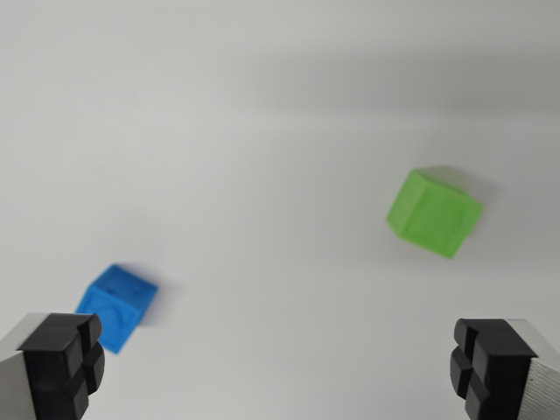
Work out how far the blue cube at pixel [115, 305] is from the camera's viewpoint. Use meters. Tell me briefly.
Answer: About 0.416 m.
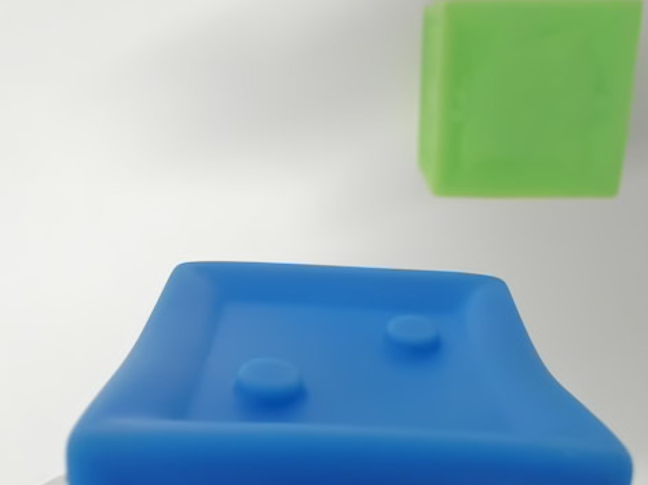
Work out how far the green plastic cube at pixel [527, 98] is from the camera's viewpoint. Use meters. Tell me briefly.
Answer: About 0.192 m.
